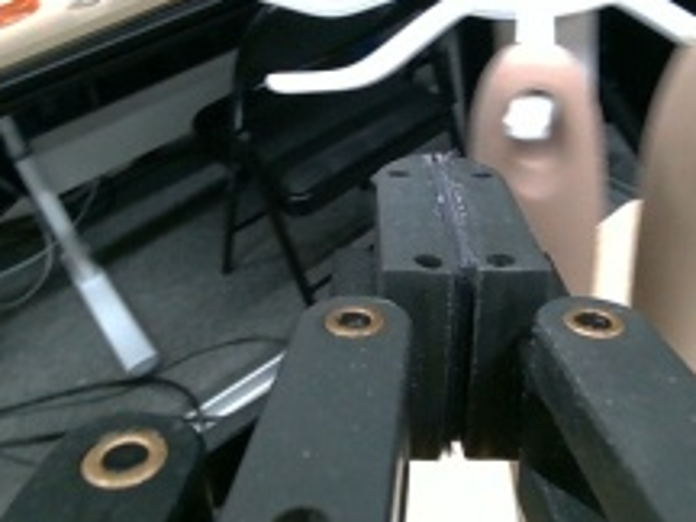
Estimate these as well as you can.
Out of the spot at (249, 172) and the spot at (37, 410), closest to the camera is the spot at (249, 172).
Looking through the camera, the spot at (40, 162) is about 5.0 ft away.
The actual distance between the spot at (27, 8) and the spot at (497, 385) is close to 3.9 ft.
